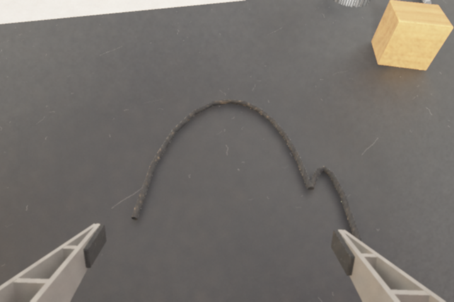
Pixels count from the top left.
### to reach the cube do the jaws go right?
Yes.

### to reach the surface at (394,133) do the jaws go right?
Yes.

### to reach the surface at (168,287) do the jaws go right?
No.

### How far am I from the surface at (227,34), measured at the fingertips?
0.250m.

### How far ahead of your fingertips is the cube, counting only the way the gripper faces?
0.181m.

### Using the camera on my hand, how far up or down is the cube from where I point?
Up by 0.082m.

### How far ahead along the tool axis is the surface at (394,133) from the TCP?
0.121m.

